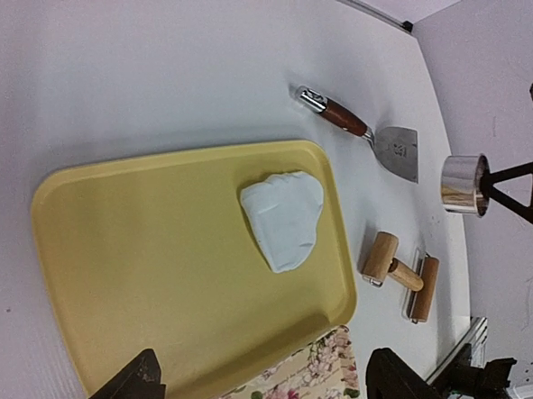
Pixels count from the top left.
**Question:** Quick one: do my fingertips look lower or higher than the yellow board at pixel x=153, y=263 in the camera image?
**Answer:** lower

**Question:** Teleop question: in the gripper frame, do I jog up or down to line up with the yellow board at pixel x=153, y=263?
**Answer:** down

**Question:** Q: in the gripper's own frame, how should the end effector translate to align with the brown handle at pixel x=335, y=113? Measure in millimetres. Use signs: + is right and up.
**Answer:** +80, +41

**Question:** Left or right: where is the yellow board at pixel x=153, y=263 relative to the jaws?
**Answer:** left

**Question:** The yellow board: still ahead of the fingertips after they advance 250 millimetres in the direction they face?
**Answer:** no

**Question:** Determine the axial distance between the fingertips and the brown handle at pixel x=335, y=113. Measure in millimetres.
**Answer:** 314

